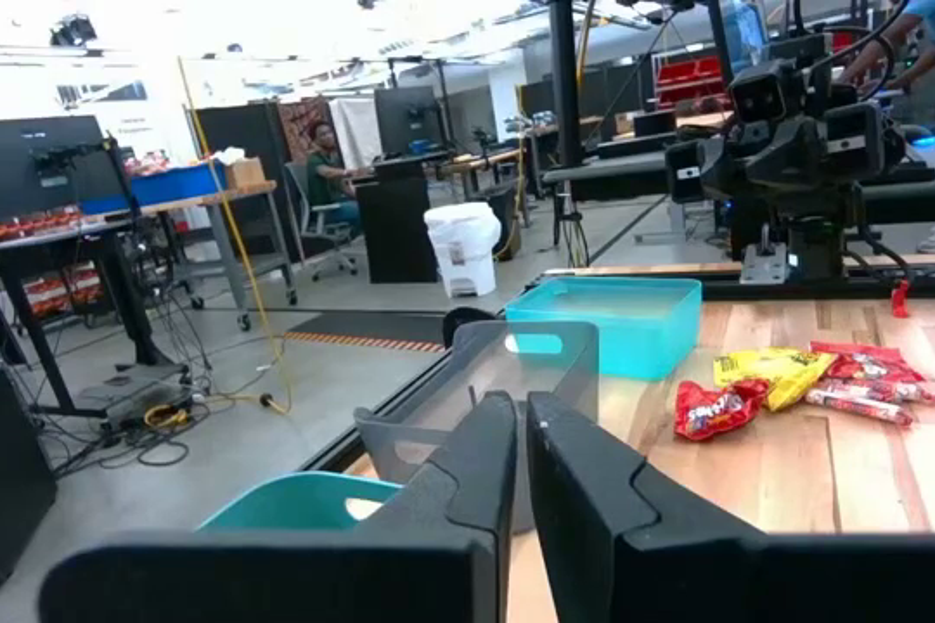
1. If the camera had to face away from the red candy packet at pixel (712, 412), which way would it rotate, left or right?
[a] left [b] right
a
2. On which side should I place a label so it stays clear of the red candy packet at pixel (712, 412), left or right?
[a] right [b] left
b
